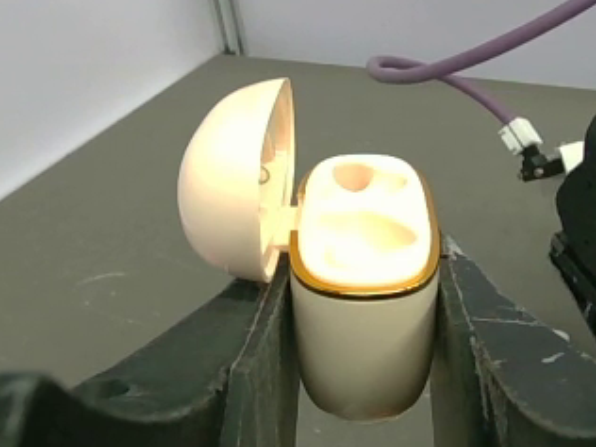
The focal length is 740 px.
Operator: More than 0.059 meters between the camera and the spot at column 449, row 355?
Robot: Yes.
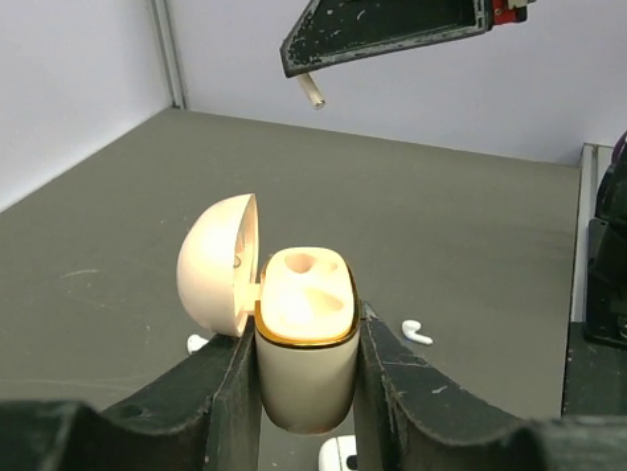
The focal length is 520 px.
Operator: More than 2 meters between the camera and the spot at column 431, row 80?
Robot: No.
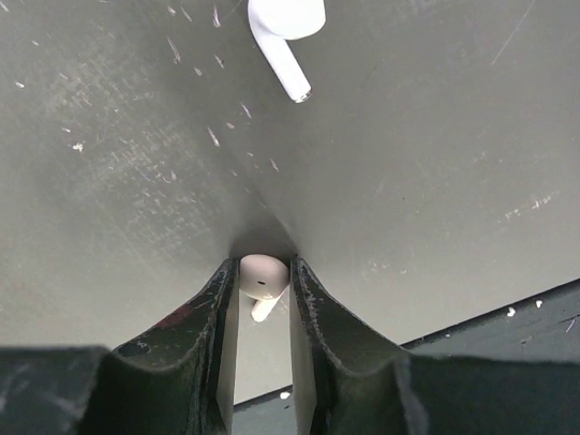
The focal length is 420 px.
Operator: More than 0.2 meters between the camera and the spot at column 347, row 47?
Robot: No.
